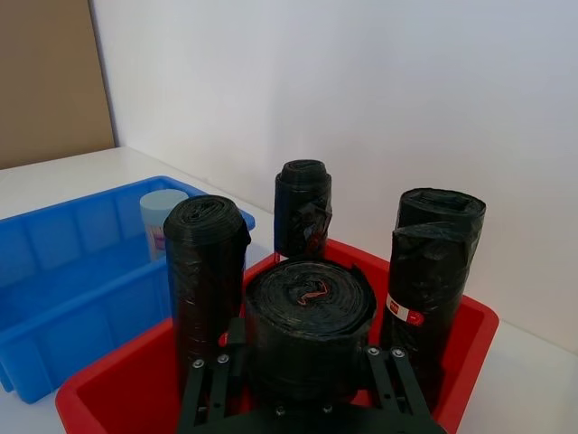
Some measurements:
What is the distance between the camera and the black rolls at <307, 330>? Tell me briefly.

The estimated depth of the black rolls at <307, 330> from the camera is 4.4 inches.

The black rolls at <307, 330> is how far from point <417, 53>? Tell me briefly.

distance from point <417, 53> to the black rolls at <307, 330> is roughly 12.1 inches

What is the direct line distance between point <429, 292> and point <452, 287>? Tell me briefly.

The 3D distance between point <429, 292> and point <452, 287> comes to 0.5 inches.

